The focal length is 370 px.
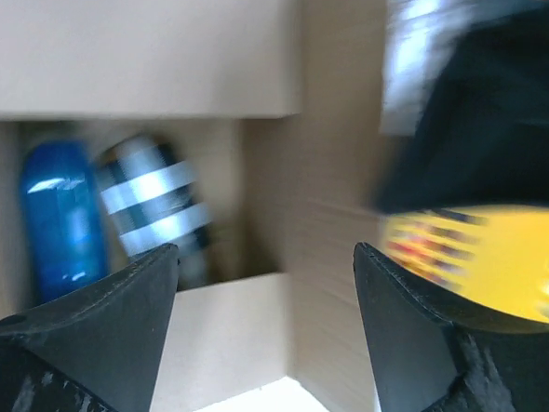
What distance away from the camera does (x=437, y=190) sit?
141mm

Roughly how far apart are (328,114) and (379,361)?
0.419 feet

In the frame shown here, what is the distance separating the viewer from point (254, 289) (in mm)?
229

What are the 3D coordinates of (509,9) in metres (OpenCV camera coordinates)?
(0.064, -0.053, 0.096)

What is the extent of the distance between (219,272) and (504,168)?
0.771 feet

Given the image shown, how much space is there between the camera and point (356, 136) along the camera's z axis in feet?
0.589

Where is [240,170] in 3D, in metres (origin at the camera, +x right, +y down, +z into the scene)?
(-0.028, -0.029, 0.299)

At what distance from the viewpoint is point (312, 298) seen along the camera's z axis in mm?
230

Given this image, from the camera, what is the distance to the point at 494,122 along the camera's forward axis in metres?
0.118

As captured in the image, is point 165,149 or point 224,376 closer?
point 224,376

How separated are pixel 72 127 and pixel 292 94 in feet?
0.502

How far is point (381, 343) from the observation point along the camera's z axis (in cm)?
11.0

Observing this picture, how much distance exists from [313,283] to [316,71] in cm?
12.5

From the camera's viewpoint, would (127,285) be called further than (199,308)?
No

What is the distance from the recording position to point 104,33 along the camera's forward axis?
0.539 feet

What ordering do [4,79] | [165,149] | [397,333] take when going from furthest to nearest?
1. [165,149]
2. [4,79]
3. [397,333]

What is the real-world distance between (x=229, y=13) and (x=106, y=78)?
70 millimetres

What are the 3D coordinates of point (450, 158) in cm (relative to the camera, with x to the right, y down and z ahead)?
(6.5, -1.8, 13.3)

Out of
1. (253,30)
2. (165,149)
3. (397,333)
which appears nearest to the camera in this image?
(397,333)

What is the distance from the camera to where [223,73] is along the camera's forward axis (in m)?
0.191

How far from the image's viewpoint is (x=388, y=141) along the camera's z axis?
16.2 centimetres

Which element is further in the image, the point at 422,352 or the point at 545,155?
the point at 545,155
